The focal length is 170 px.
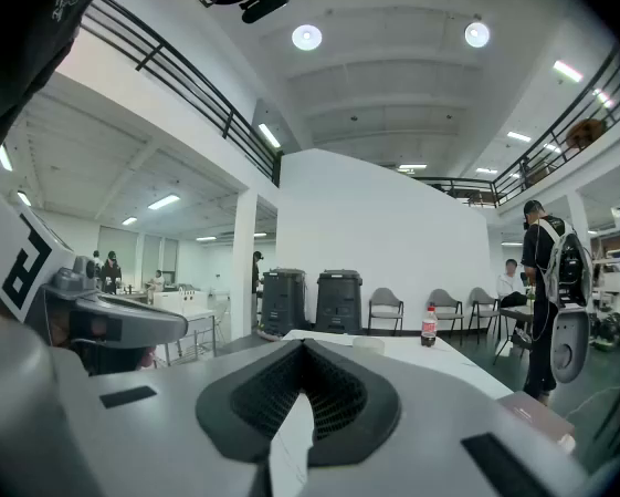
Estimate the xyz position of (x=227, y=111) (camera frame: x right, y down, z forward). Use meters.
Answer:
(-1.325, -2.282, 2.145)

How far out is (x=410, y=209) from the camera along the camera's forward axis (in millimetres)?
2610

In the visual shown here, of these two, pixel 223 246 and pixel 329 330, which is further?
pixel 223 246

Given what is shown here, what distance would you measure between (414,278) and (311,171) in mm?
2699

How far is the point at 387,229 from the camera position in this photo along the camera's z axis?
8.716ft

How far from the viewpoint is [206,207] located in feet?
11.578

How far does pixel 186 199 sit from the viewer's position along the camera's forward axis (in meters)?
3.046

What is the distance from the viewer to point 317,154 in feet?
10.508

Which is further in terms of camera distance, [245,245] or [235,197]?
[235,197]

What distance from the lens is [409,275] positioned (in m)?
2.445

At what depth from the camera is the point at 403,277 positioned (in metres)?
2.463

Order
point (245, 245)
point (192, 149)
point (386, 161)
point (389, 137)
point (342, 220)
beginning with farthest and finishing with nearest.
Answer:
point (386, 161) > point (389, 137) > point (342, 220) > point (245, 245) > point (192, 149)

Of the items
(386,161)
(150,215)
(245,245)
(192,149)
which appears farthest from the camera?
(386,161)

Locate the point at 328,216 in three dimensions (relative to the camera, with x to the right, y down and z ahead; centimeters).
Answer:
(33.4, -57.0, 293.9)

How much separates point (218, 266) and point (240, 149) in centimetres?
460.1

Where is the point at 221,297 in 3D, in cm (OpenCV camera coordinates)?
(-324.9, 177.5, 551.9)

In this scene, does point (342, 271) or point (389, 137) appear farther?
point (389, 137)

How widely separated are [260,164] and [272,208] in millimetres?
900

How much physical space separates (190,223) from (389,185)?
531.7 cm

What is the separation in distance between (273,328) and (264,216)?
2916 mm

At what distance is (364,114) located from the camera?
4.471 metres

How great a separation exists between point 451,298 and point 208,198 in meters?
4.862

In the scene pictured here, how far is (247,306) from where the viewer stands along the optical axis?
2266 millimetres
